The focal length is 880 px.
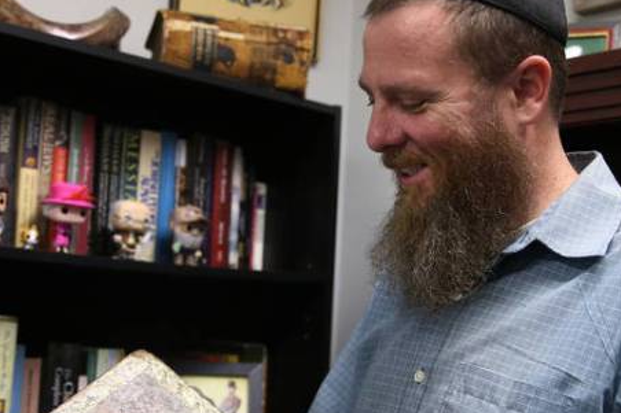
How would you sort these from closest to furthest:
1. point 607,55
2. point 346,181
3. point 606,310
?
point 606,310
point 607,55
point 346,181

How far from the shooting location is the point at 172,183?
1.80 m

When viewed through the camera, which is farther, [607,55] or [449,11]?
[607,55]

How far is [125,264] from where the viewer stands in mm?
1550

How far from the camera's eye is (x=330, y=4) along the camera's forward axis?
2338mm

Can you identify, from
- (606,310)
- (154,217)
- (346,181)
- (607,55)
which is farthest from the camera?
(346,181)

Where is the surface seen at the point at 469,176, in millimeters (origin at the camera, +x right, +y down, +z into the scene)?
(186, -35, 1040)

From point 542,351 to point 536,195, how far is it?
8.6 inches

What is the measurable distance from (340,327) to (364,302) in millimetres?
103

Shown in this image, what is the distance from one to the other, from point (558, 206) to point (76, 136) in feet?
3.27

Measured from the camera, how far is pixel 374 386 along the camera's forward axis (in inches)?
42.6

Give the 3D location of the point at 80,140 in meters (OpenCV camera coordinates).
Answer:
(-0.44, -0.12, 1.68)

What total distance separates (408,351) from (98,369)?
796 millimetres

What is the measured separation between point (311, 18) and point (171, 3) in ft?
1.34

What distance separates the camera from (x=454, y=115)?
103cm

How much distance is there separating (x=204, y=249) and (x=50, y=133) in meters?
0.40

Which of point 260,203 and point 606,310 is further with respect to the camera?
point 260,203

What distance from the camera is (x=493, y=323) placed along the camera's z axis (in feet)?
3.24

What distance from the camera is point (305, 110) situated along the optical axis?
6.14 feet

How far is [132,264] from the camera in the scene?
156cm

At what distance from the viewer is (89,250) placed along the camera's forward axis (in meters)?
1.68

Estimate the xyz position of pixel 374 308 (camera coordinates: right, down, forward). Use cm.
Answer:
(9, 14, 121)
